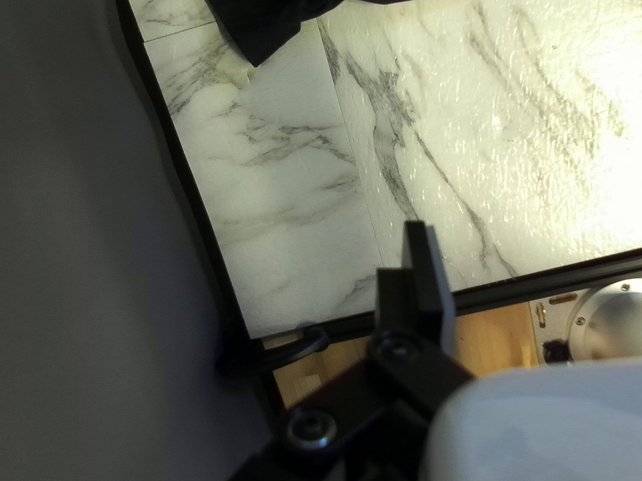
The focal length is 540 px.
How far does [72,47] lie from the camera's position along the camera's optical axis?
0.44 meters

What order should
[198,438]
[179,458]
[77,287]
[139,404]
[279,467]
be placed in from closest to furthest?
1. [279,467]
2. [77,287]
3. [139,404]
4. [179,458]
5. [198,438]

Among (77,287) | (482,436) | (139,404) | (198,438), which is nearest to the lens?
(482,436)

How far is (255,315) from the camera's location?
23.14 inches

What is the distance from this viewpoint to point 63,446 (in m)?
0.35

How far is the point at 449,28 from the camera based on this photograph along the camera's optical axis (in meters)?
0.48

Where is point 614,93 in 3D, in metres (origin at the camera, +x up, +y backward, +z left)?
(0.133, -0.488, -0.264)

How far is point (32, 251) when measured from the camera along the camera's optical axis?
35.7 centimetres

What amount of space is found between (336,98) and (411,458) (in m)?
0.44

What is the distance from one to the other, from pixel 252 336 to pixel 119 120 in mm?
252

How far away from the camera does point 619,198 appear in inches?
20.36

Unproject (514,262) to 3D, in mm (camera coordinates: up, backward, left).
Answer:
(-22, -546, -194)

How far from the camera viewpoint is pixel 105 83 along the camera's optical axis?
0.47m

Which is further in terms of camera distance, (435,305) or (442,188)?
(442,188)

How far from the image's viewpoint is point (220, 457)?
538 mm

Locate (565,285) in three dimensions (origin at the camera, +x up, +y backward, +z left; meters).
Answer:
(-0.046, -0.550, -0.248)

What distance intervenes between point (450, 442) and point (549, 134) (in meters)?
0.49

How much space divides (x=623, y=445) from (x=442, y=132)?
18.46 inches

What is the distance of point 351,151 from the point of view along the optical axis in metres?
0.53

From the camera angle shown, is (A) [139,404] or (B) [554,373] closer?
(B) [554,373]

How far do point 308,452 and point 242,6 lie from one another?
45.5 cm

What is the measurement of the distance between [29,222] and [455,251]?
1.206 ft

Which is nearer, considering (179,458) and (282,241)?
(179,458)
